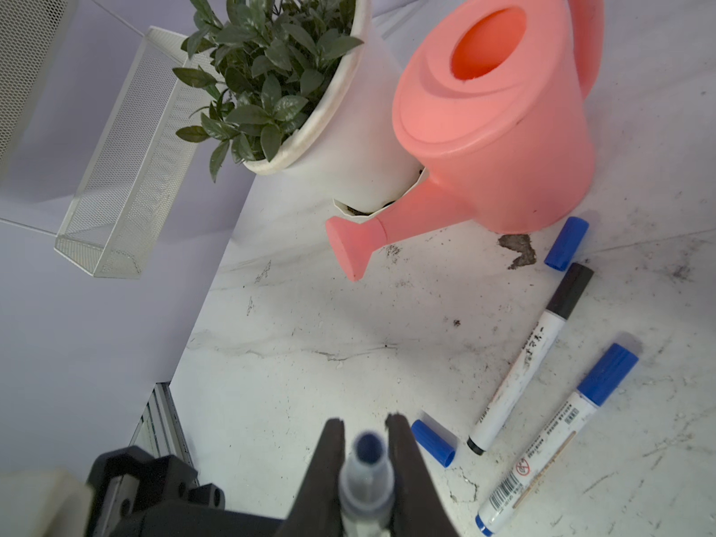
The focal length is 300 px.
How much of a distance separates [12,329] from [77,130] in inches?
12.17

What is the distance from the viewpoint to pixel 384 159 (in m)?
0.27

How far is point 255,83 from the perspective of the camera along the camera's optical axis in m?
0.23

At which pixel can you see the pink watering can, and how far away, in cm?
(496, 125), 13.9 cm

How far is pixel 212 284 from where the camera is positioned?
1.991ft

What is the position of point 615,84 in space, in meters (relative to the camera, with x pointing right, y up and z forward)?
(0.189, 0.126, 0.212)

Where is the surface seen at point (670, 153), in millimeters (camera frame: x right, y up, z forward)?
(197, 68, 184)

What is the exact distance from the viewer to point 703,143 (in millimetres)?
174

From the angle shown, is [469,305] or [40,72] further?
[40,72]

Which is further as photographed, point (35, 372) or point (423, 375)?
point (35, 372)

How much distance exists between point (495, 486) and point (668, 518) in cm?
8.5

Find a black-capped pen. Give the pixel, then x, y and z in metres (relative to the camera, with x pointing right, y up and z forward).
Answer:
(530, 358), at (0.114, -0.055, 0.197)

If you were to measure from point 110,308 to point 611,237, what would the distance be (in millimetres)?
720

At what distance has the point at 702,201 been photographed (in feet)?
0.56

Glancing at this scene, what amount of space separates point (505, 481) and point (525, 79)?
0.709 feet

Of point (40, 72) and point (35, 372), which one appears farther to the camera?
point (35, 372)

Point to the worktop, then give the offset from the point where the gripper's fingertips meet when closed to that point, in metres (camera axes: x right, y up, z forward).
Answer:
(311, 348), offset (-0.056, -0.041, 0.267)

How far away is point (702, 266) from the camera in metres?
0.16

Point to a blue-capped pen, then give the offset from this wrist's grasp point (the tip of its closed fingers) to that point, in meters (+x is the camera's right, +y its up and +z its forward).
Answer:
(557,436), offset (0.117, -0.045, 0.083)

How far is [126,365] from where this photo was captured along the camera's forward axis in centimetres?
60.4

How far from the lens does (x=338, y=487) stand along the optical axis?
0.215ft
